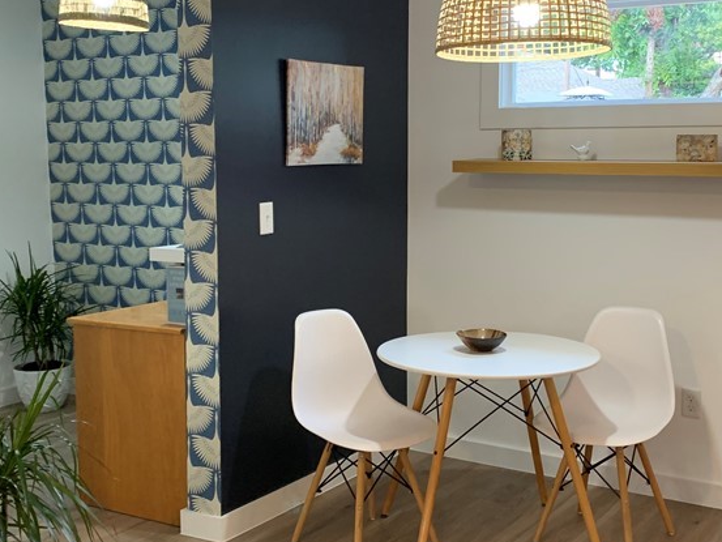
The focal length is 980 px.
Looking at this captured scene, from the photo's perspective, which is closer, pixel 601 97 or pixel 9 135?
pixel 601 97

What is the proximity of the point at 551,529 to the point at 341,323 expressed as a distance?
1097 mm

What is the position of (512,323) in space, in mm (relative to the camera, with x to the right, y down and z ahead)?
(665, 228, 4278)

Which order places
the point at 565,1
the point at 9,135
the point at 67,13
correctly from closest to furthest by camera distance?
the point at 565,1 < the point at 67,13 < the point at 9,135

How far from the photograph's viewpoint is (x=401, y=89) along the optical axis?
4.39 metres

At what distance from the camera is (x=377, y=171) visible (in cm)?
429

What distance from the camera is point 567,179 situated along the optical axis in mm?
4043

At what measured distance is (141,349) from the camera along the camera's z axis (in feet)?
12.3

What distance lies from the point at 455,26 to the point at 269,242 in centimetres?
129

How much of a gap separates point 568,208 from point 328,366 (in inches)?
48.3

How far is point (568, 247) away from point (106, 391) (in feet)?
6.37

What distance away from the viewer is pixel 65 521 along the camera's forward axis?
251 centimetres

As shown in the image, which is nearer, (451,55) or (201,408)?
(451,55)

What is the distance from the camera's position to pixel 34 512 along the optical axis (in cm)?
245

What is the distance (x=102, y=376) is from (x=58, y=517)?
143 cm

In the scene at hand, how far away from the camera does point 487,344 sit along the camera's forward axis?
3.39m

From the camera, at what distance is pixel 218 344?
3.54 metres

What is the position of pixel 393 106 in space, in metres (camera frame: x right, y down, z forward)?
(0.15, -0.73, 4.35)

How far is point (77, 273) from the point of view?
18.4 feet

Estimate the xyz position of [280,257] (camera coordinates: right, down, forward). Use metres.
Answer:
(-0.30, -0.05, 3.78)

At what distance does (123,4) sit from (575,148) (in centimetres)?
181

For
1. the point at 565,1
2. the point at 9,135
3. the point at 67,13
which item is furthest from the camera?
the point at 9,135
